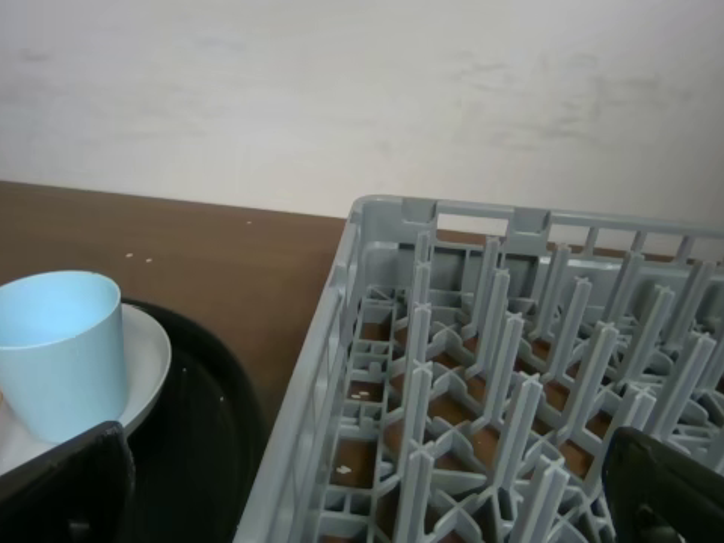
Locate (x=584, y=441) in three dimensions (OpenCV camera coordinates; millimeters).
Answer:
(142, 108, 310)

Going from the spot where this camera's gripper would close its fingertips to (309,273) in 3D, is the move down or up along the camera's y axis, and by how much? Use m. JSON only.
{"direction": "up", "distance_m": 0.032}

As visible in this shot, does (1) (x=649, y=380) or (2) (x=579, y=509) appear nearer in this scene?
(2) (x=579, y=509)

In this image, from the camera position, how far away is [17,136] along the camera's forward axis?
0.665 m

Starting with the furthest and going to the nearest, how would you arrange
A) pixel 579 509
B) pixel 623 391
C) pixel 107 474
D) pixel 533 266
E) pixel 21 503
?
pixel 533 266 → pixel 623 391 → pixel 579 509 → pixel 107 474 → pixel 21 503

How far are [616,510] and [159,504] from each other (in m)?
0.254

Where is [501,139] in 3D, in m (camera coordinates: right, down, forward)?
(0.162, -0.153, 0.568)

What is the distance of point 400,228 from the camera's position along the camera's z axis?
43.6 cm

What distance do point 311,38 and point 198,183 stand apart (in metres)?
0.242

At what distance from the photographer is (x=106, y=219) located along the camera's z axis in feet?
1.991

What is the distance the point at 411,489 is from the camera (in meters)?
0.210

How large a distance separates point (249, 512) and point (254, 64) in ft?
1.734

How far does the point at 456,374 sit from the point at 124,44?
54.7cm

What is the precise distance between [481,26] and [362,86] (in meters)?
0.143

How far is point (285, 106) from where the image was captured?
589 mm

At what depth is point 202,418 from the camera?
0.325 meters

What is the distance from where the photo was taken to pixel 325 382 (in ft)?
0.835

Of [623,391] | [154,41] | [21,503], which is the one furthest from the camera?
[154,41]

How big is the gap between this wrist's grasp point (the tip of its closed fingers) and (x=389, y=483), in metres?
0.194

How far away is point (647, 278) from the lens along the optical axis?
1.386ft

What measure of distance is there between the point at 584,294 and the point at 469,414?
0.116 m

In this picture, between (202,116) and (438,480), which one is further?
(202,116)

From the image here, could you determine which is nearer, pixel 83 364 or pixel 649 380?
pixel 83 364

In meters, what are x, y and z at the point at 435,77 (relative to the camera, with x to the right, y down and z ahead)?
(0.082, -0.217, 0.547)

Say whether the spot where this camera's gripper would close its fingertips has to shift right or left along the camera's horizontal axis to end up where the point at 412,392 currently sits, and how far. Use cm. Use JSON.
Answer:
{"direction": "right", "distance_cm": 2.6}

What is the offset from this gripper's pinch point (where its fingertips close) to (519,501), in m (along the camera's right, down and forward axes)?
(0.086, 0.090, 0.170)

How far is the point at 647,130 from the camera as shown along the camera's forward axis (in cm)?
53.8
